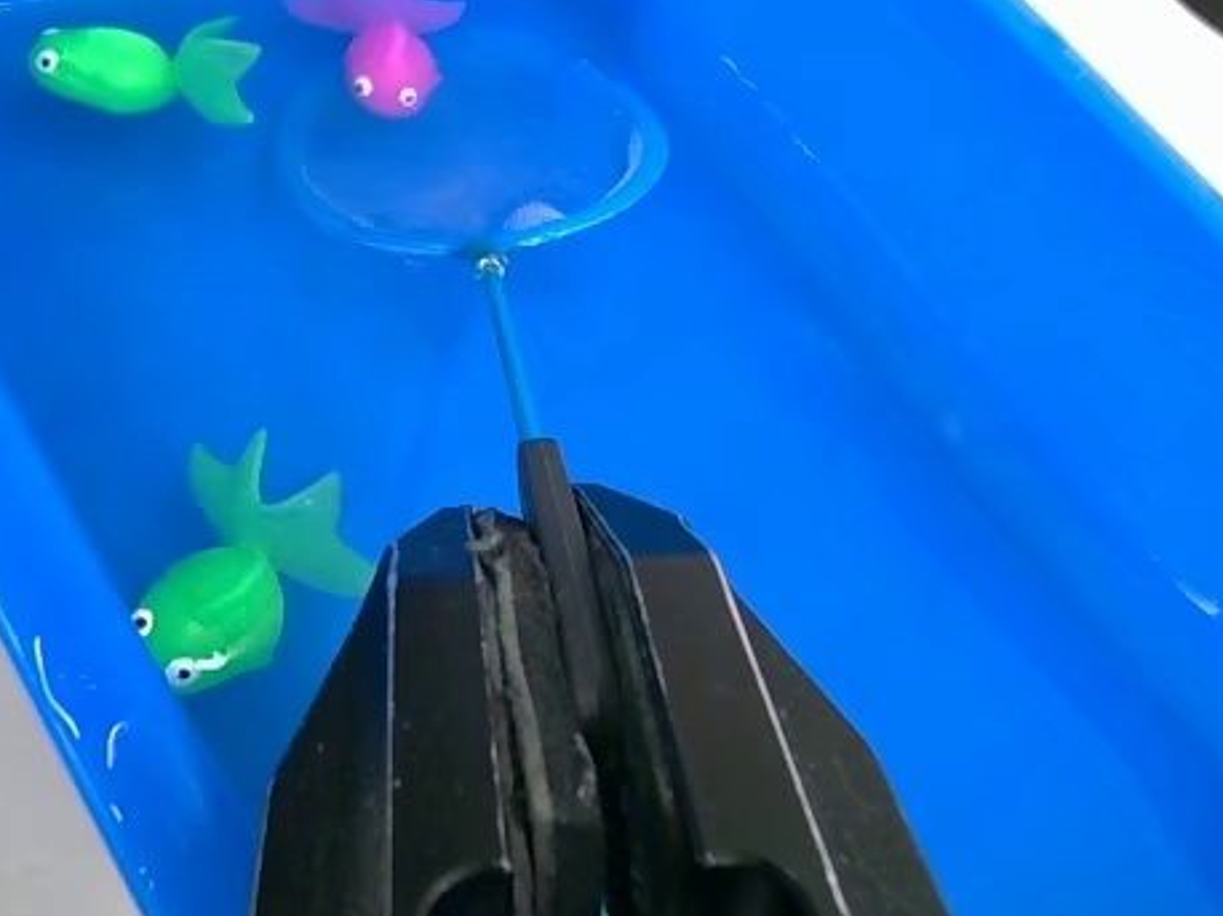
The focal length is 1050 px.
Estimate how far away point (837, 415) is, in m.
0.204
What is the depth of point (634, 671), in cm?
6.7
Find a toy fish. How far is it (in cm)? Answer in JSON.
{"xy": [391, 62], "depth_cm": 19.5}
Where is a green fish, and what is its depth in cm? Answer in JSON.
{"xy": [206, 618], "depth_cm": 14.5}
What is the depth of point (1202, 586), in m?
0.187
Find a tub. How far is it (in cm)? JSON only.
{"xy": [954, 359], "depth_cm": 20.7}
